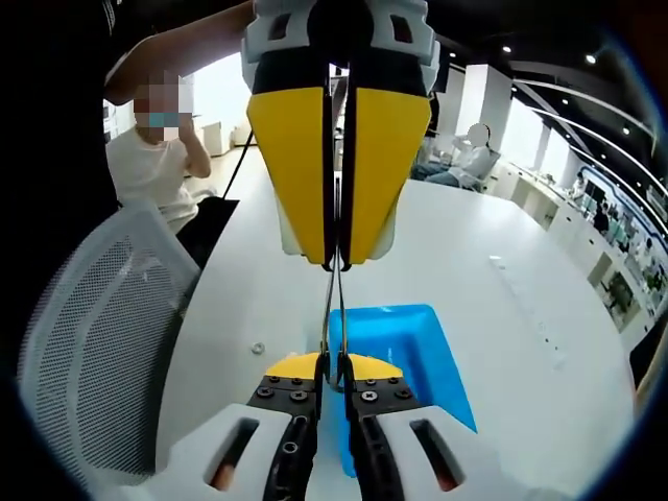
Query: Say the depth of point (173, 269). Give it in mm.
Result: About 263mm from the camera.
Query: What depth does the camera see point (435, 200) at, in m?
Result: Maybe 0.630m.
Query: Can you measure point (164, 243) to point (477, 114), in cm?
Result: Best guess: 444.0cm.
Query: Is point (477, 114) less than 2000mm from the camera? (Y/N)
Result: N
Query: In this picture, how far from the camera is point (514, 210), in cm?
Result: That's 73.8cm.
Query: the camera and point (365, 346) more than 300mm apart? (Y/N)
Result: N
